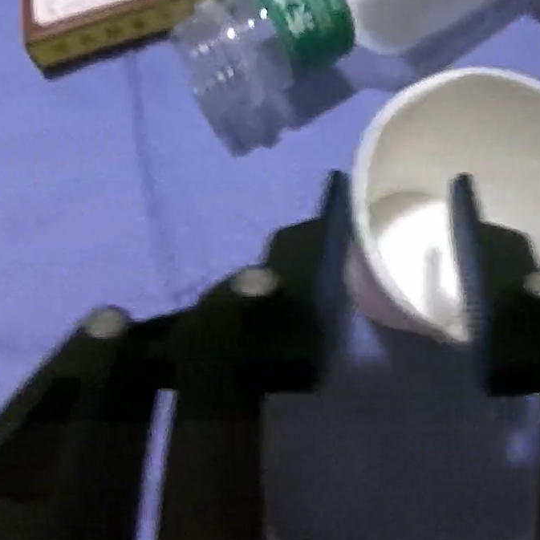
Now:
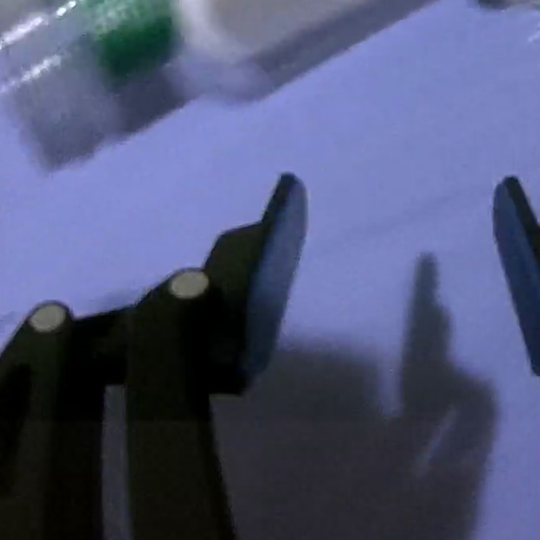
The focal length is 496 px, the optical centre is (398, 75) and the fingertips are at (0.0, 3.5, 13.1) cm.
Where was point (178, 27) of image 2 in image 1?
[351, 30]
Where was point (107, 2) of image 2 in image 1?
[295, 11]
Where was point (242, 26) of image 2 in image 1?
[399, 26]
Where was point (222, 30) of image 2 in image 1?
[383, 30]
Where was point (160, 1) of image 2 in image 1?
[337, 9]
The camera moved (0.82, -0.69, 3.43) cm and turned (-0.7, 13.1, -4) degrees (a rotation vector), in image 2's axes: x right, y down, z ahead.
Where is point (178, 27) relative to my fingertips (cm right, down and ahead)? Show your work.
In image 1: (351, 30)
Lens distortion: too large to triangulate
Depth by eye ≈ 12.8 cm
Right of the camera ≈ -6.1 cm
Down from the camera ≈ -1.3 cm
From the fingertips = (right, down, depth) - fingertips = (-6.1, -1.3, 12.8) - (0.0, 3.5, 13.1) = (-6.1, -4.8, -0.3) cm
Between the fingers? no
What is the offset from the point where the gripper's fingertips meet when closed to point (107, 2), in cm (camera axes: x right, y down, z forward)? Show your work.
In image 1: (295, 11)
Lens distortion: too large to triangulate
Depth by eye ≈ 11.1 cm
Right of the camera ≈ -7.5 cm
Down from the camera ≈ -1.9 cm
From the fingertips = (right, down, depth) - fingertips = (-7.5, -1.9, 11.1) - (0.0, 3.5, 13.1) = (-7.5, -5.4, -2.0) cm
Between the fingers? no
